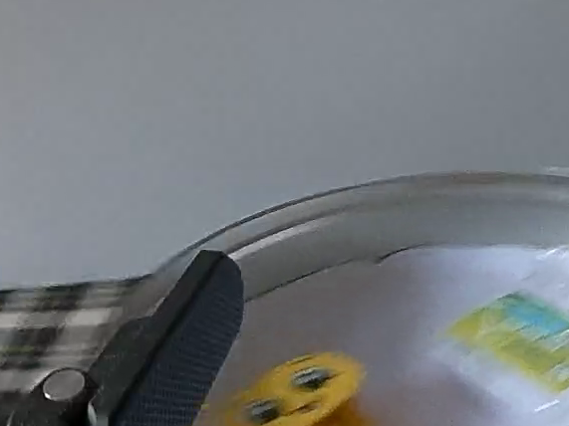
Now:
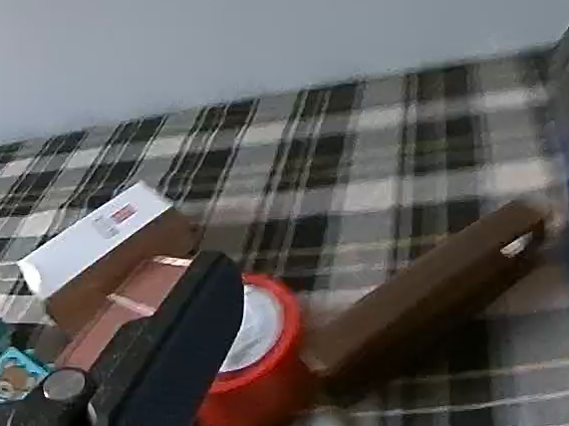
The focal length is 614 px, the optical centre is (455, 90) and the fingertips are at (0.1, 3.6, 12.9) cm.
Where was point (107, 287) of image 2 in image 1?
out of view
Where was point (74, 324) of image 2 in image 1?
out of view
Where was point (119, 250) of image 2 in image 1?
out of view
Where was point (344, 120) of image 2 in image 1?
[63, 316]
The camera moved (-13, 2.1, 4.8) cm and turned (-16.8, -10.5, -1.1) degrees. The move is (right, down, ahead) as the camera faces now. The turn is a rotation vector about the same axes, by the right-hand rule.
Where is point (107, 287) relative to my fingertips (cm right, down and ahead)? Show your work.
Same point in image 1: out of view, so can't triangulate
Depth ≈ 22.4 cm
Right of the camera ≈ -15.0 cm
Down from the camera ≈ 8.5 cm
From the fingertips = (right, down, depth) - fingertips = (-15.0, 8.5, 22.4) - (0.1, 3.6, 12.9) = (-15.1, 4.9, 9.5) cm
Between the fingers? no
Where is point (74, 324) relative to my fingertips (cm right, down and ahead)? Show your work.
Same point in image 1: out of view, so can't triangulate
Depth ≈ 21.1 cm
Right of the camera ≈ -16.3 cm
Down from the camera ≈ 10.0 cm
From the fingertips = (right, down, depth) - fingertips = (-16.3, 10.0, 21.1) - (0.1, 3.6, 12.9) = (-16.4, 6.4, 8.2) cm
Between the fingers? no
